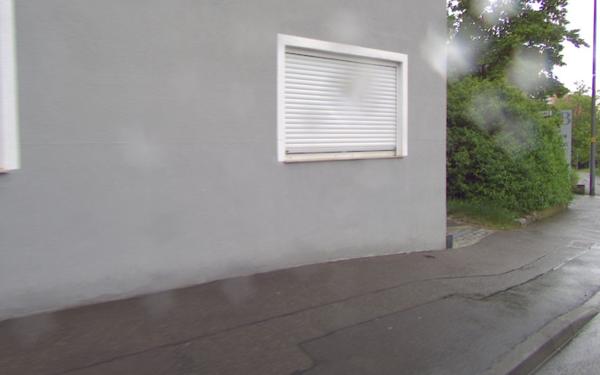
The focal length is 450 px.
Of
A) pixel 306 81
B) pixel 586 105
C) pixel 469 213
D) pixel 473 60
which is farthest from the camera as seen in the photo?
pixel 586 105

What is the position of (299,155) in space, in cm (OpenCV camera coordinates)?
(-1, -37, 534)

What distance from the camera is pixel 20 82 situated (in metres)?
3.32

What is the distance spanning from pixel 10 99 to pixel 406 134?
15.8 ft

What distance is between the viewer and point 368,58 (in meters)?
5.93

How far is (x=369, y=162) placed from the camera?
592 centimetres

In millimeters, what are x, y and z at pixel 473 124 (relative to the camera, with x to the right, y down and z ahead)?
(4193, -1486, 11245)

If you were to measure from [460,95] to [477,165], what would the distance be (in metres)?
1.93

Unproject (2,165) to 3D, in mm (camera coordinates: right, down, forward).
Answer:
(-2312, -162, 3349)

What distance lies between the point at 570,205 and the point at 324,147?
36.8 feet

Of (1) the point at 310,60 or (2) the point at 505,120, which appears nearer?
(1) the point at 310,60

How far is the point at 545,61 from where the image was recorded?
1777cm

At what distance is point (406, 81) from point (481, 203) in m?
4.92

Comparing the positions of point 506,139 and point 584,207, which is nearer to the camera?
point 506,139

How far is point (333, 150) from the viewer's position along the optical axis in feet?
18.5

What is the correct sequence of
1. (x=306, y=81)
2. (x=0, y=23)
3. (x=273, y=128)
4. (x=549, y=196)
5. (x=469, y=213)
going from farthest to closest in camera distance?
(x=549, y=196) > (x=469, y=213) > (x=306, y=81) > (x=273, y=128) > (x=0, y=23)

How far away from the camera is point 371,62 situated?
19.5 ft

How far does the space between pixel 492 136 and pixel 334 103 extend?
22.5ft

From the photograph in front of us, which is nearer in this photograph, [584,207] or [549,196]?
[549,196]

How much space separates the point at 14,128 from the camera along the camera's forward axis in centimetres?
335

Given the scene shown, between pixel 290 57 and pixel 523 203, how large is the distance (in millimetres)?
7600

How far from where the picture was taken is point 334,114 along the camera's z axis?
5614mm

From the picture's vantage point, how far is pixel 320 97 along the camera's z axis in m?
5.46
